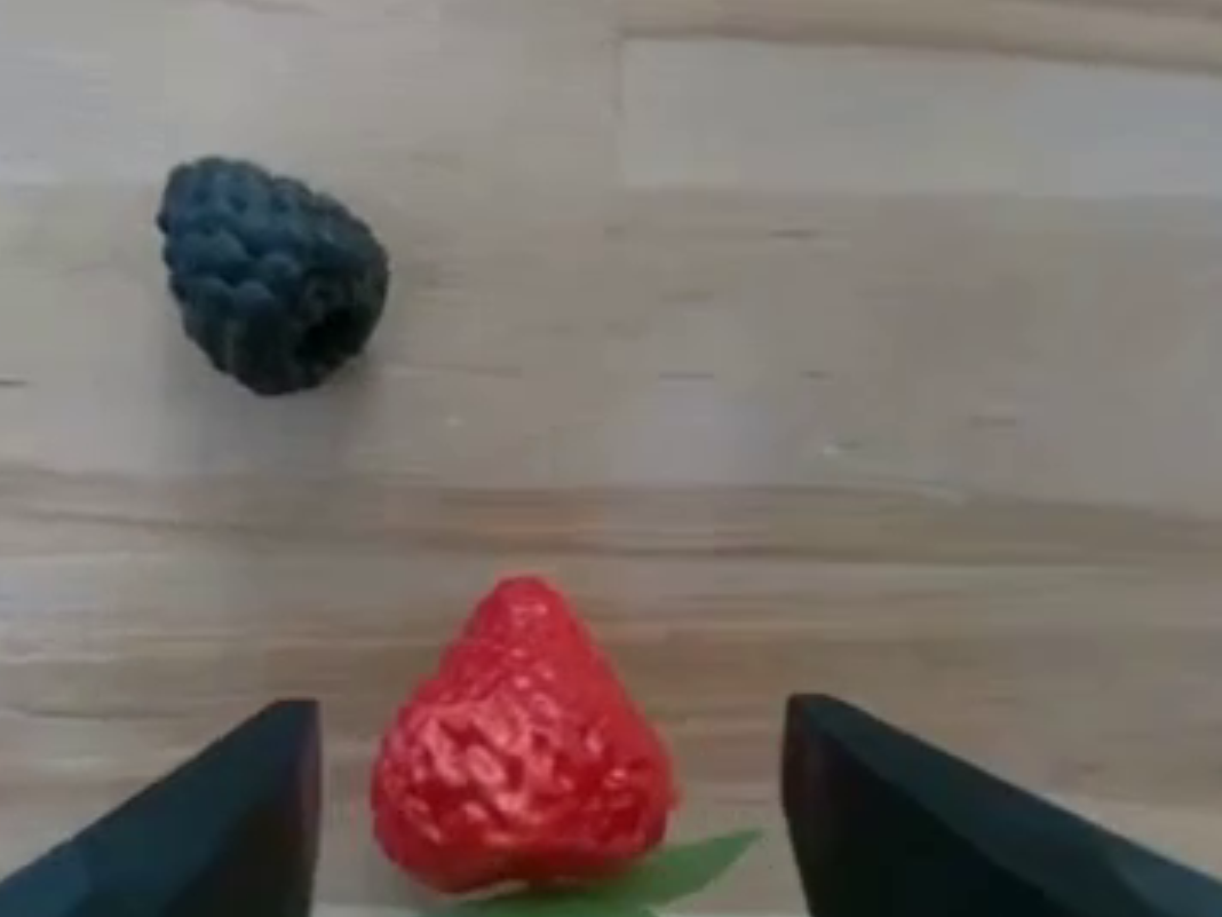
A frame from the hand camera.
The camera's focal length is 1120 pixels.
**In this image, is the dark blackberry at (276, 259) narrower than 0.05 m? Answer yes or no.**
Yes

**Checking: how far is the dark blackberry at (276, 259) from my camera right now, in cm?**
Approximately 11 cm

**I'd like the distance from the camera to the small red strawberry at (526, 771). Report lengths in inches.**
Approximately 4 in

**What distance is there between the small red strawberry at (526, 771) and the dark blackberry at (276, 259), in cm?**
Approximately 6 cm

